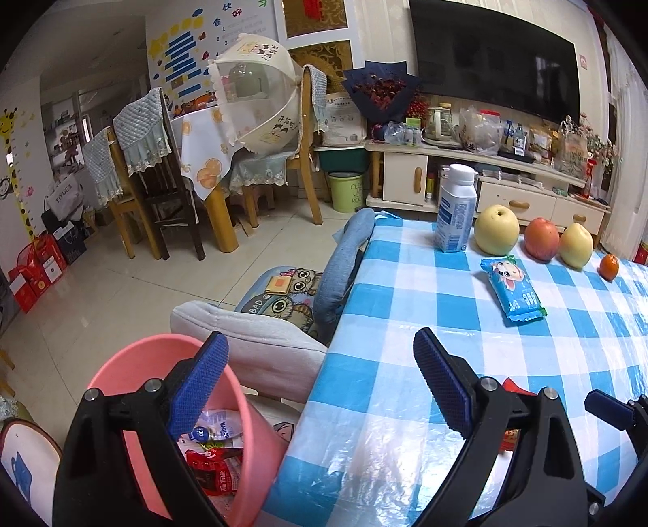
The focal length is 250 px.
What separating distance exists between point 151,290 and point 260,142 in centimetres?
95.9

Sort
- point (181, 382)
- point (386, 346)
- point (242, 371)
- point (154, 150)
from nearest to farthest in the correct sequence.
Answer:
point (181, 382) → point (386, 346) → point (242, 371) → point (154, 150)

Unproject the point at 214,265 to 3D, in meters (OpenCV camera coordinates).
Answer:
(-0.560, 0.005, 1.231)

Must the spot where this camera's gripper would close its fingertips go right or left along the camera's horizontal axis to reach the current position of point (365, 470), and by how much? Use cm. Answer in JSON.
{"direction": "right", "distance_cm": 3.6}

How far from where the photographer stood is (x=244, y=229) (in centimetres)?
149.4

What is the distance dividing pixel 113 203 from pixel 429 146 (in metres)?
1.97

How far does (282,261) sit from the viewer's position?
3.933 ft

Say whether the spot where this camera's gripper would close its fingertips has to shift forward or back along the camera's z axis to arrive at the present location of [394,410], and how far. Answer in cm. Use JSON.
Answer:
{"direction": "forward", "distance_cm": 5.1}

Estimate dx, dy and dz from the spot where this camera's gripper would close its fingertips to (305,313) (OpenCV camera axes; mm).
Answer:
(-33, 73, 415)

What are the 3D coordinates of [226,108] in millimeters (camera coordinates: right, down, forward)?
(-407, -678, 872)

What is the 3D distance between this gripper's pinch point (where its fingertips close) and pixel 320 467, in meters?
0.12

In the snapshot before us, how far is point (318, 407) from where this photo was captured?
0.631 ft

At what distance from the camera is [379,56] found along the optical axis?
108.8 cm

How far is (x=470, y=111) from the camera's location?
94.2 centimetres

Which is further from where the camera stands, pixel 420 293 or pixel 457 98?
pixel 457 98

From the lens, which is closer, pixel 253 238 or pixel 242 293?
pixel 242 293

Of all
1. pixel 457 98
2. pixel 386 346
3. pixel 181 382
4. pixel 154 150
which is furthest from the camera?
pixel 457 98

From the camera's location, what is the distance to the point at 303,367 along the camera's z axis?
0.24 m

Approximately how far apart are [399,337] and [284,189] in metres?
1.73

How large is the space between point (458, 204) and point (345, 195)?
121.4 centimetres

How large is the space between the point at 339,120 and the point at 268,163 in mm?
511

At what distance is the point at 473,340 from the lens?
0.22 m

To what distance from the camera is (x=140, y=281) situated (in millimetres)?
1194

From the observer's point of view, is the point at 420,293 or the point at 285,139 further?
the point at 285,139

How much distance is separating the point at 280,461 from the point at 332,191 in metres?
1.52

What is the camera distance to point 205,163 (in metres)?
1.00

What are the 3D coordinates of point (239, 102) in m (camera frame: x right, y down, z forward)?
(-0.386, -0.772, 0.957)
